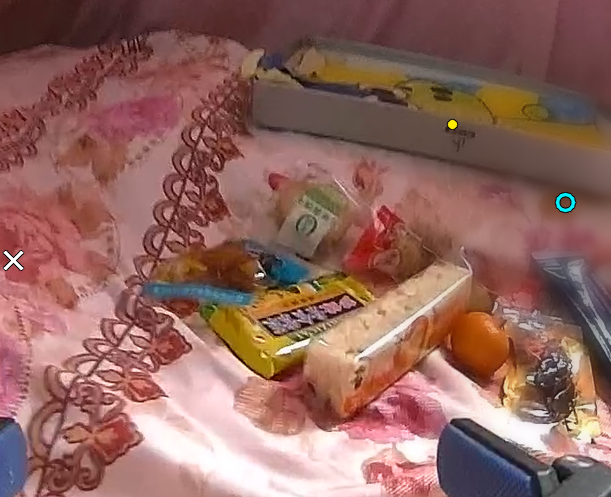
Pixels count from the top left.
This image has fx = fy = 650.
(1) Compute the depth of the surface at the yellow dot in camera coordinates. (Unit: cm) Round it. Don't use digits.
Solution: Forty-eight centimetres
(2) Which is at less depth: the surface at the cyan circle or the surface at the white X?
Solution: The surface at the white X
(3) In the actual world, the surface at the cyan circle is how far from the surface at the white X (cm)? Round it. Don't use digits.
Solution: Forty centimetres
